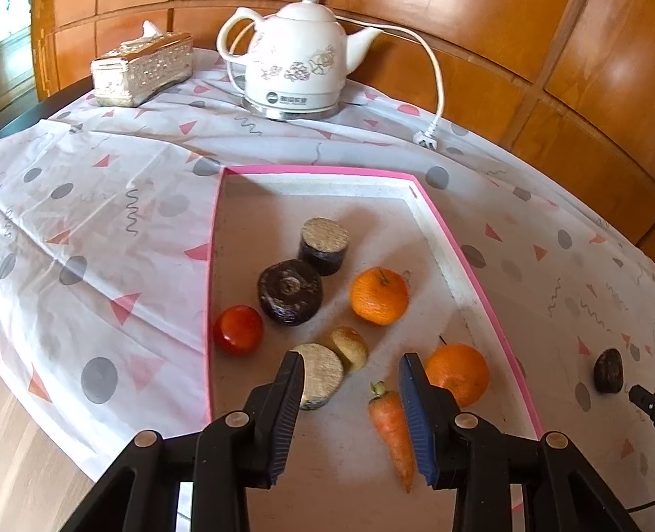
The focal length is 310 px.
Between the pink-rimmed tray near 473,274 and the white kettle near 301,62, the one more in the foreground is the pink-rimmed tray.
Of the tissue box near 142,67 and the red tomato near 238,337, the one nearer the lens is the red tomato.
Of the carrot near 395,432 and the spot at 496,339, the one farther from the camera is the spot at 496,339.
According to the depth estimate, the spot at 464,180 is 34.7 centimetres from the camera.
